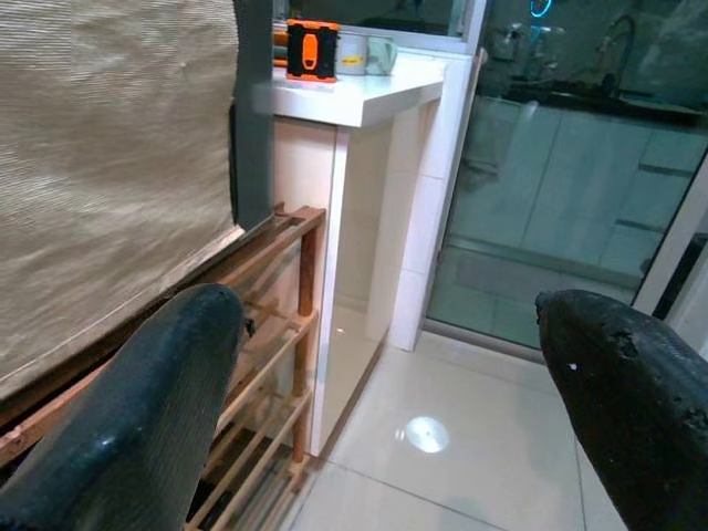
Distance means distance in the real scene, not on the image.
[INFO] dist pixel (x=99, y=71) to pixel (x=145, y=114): 0.046 m
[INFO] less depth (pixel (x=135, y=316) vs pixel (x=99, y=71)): pixel (x=99, y=71)
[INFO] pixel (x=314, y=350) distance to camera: 0.783 m
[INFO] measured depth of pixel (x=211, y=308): 0.084 m
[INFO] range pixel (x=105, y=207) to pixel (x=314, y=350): 0.524 m
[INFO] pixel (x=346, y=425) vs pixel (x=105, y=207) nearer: pixel (x=105, y=207)
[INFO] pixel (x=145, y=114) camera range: 0.317 m
